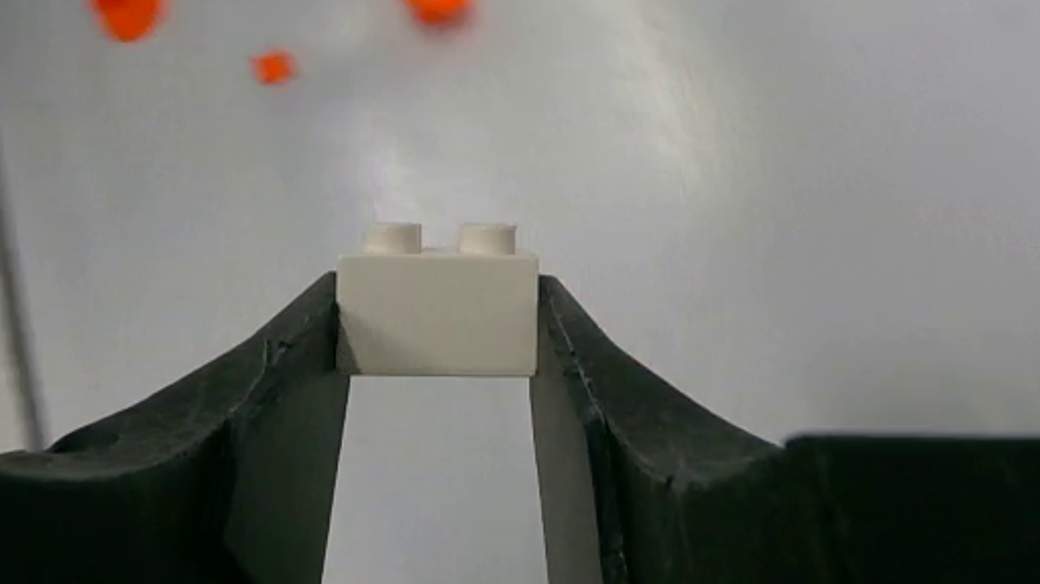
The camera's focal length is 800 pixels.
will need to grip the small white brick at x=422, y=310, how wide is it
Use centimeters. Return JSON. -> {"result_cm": 2}
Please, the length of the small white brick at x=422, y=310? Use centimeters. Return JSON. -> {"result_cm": 3}
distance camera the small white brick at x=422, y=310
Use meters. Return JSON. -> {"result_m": 0.13}
